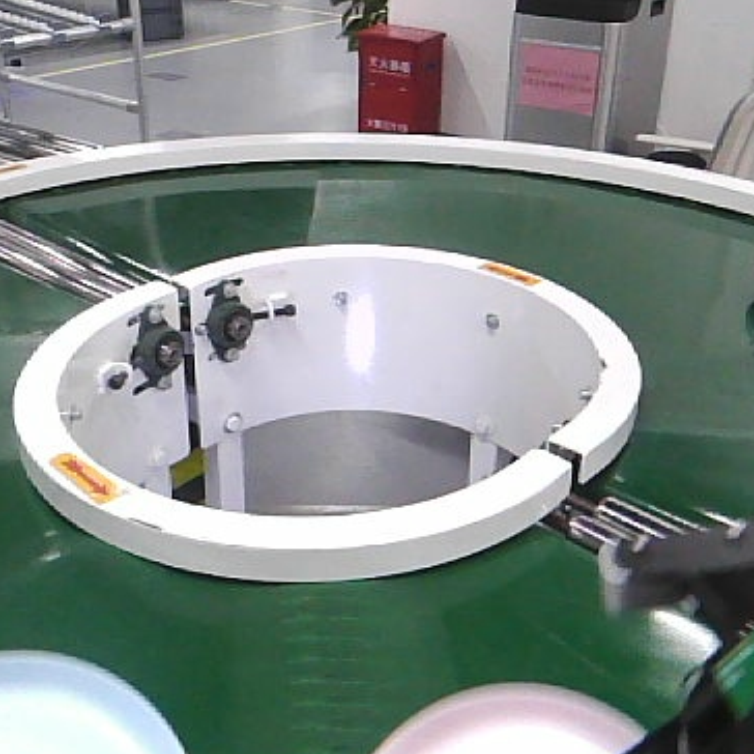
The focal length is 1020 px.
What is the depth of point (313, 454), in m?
2.336
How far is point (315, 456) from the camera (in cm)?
233.3
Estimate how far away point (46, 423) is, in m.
0.930
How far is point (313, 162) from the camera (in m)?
1.786
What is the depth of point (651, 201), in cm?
164.1
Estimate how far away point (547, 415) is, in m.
1.215
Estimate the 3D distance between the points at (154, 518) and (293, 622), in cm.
14.1
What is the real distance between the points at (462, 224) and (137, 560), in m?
0.879
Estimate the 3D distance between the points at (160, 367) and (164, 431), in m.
0.100
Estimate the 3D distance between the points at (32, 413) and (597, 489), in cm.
52.3
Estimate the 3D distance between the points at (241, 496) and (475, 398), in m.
0.343
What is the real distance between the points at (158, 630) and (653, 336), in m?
0.695
